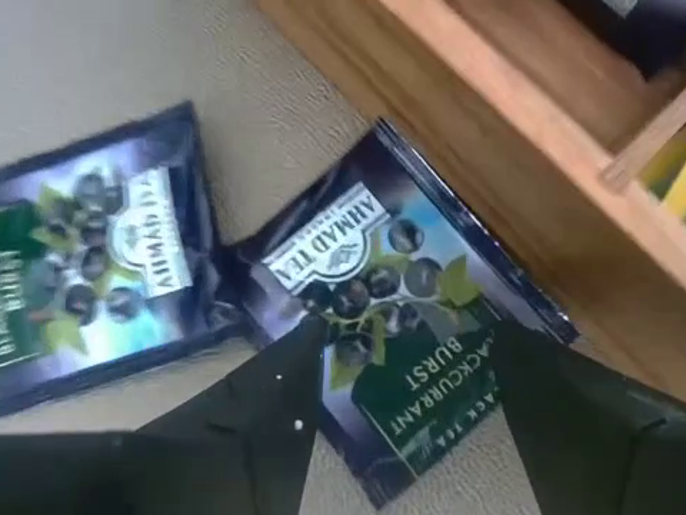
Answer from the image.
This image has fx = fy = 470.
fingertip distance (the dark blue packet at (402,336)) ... 0.3 centimeters
